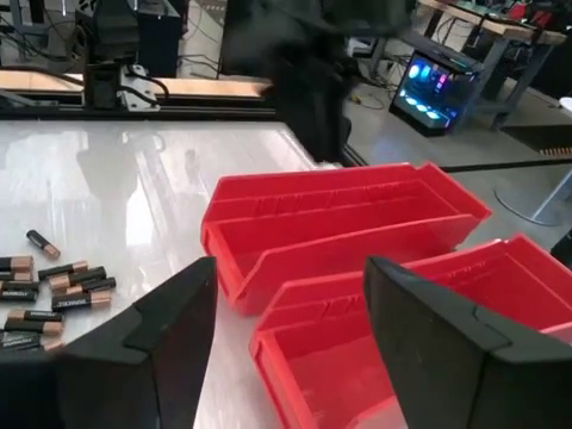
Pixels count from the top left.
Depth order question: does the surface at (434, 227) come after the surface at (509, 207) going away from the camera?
no
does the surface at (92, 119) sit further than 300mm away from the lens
yes
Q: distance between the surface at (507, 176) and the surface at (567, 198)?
429mm
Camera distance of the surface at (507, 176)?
2962mm
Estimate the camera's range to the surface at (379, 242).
373mm
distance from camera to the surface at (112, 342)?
59mm
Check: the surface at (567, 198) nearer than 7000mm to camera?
yes
